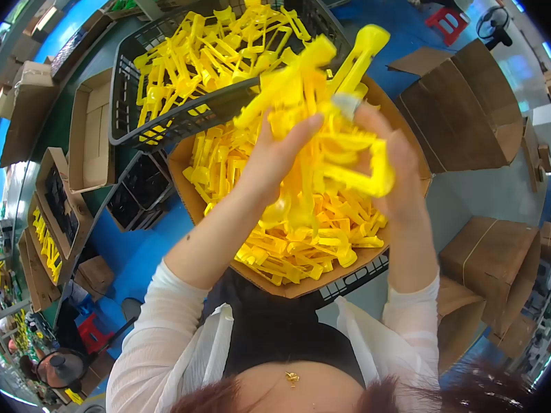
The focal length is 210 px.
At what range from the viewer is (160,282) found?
24.2 cm

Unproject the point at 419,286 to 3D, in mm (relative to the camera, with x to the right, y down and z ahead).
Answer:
(227, 122, 257)

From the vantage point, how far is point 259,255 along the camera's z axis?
1.769 feet

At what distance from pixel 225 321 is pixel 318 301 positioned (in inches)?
18.47

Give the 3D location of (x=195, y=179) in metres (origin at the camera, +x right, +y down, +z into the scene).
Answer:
(-0.222, -0.077, 0.557)

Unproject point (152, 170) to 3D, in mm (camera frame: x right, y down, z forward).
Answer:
(-612, -184, 921)

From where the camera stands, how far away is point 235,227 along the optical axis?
0.227m

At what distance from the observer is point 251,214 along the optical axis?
0.230 metres

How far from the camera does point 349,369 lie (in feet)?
0.569

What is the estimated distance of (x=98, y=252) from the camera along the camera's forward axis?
116.6 cm

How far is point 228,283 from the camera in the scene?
1.728 feet

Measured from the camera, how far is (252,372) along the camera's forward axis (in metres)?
0.171

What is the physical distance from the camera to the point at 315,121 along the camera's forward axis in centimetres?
19.7
